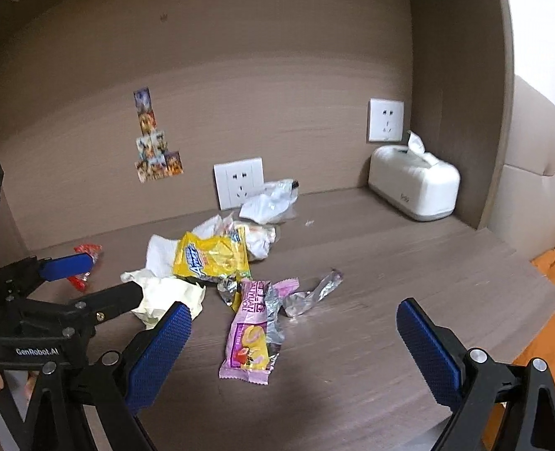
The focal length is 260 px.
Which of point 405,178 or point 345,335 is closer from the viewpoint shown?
point 345,335

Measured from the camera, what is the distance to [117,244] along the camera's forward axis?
39.3 centimetres

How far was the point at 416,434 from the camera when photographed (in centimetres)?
12.3

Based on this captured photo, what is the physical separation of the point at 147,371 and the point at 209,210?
0.418m

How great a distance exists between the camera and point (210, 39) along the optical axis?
321 mm

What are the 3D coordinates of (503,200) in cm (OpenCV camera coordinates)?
(54.1, -6.6, 43.3)

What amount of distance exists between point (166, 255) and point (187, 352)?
133mm

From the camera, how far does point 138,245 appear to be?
1.269 ft

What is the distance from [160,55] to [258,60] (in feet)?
0.537

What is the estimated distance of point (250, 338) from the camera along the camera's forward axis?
0.202m

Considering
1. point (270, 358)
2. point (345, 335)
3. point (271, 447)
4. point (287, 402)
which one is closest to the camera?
point (271, 447)

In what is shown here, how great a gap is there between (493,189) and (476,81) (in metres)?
0.185

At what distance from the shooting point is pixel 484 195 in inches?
12.61

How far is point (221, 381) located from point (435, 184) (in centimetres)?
39.1

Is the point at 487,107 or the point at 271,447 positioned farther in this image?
the point at 487,107

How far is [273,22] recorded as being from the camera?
1.067 feet

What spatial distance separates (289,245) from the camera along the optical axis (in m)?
0.357

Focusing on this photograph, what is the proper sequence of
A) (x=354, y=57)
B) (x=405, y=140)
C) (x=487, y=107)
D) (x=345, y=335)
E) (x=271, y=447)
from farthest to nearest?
1. (x=405, y=140)
2. (x=354, y=57)
3. (x=487, y=107)
4. (x=345, y=335)
5. (x=271, y=447)

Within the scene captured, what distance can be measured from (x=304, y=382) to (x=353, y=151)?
424 mm

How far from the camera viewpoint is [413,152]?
368mm

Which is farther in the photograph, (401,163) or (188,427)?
(401,163)

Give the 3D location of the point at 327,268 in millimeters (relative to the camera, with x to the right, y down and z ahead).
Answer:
(61, 53, 307)

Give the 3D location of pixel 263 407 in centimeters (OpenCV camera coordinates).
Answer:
(-1.3, 14.4, 16.5)
